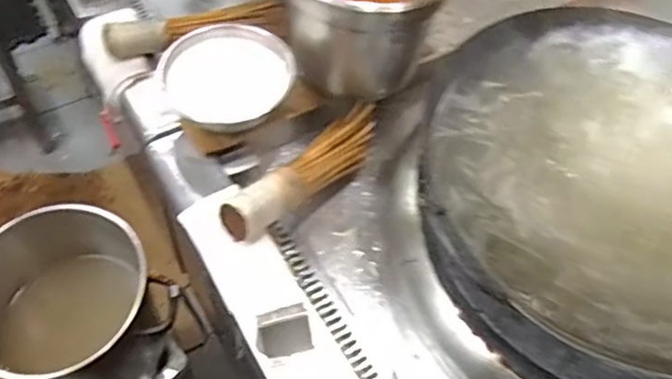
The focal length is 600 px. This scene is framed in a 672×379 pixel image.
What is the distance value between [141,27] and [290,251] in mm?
393

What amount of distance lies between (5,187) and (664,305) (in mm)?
1637

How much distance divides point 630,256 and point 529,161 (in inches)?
4.95

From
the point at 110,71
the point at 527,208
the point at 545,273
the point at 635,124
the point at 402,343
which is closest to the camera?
the point at 545,273

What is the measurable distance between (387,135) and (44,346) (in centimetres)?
72.0

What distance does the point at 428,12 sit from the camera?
2.384ft

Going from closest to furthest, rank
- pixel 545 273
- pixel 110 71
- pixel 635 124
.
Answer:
pixel 545 273, pixel 635 124, pixel 110 71

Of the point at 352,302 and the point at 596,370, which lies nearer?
the point at 596,370

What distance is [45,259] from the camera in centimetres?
97.0

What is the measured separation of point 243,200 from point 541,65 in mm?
371

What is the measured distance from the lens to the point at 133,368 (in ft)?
3.241

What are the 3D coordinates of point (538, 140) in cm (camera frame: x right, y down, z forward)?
(20.7, -5.1, 62.2)

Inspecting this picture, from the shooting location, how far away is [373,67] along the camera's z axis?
0.807 metres

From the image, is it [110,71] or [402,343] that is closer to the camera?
[402,343]

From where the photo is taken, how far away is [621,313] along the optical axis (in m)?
0.506

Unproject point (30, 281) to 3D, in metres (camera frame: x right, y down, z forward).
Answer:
(-0.508, 0.151, 0.970)

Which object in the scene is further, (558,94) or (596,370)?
(558,94)

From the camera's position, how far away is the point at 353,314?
724mm

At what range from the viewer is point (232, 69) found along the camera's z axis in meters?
0.744

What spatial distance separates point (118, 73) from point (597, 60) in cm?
62.7

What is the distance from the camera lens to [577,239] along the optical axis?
0.557 metres

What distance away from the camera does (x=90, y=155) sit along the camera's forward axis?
182.3 cm

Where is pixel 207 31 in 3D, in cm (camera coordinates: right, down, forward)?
(-17.0, -20.9, 77.0)
